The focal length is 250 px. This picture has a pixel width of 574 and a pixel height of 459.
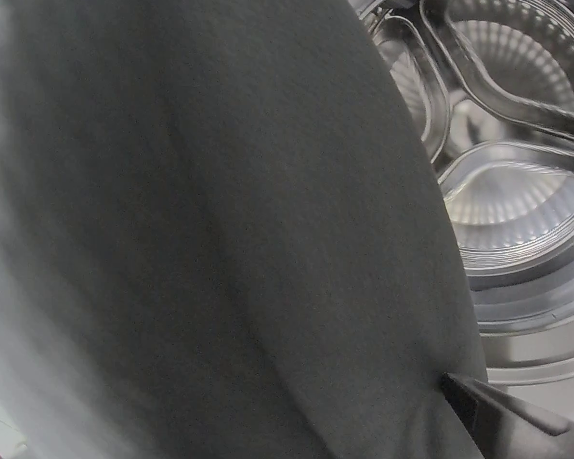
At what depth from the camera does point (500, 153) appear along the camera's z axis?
0.317 m

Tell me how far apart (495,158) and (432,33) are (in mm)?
242

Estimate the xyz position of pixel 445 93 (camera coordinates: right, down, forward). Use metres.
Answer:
(0.254, -0.233, 0.337)

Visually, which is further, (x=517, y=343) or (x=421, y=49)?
(x=421, y=49)

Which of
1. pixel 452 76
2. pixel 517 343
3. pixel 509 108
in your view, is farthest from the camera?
pixel 452 76

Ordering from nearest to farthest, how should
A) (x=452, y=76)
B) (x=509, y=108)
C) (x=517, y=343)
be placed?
(x=517, y=343)
(x=509, y=108)
(x=452, y=76)

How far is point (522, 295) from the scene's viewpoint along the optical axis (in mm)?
145

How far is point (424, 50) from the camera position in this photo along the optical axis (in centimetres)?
33.9

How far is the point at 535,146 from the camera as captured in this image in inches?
10.70

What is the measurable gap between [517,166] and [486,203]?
8.7 cm

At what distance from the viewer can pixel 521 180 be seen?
30.7 centimetres

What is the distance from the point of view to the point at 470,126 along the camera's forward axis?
0.333 metres

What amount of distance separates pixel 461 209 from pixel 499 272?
0.235 m

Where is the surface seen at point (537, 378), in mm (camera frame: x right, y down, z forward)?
(219, 130, 130)

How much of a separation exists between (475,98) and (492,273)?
11.47 inches

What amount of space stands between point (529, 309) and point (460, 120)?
13.25 inches

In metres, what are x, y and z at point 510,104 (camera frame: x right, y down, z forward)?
(0.336, -0.205, 0.274)

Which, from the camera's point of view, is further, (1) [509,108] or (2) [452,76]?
(2) [452,76]

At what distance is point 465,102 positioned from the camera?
321 mm

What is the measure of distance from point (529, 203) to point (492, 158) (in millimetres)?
101

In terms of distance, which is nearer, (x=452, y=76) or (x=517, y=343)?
(x=517, y=343)

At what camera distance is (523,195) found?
0.308 meters

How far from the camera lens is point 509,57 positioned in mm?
252
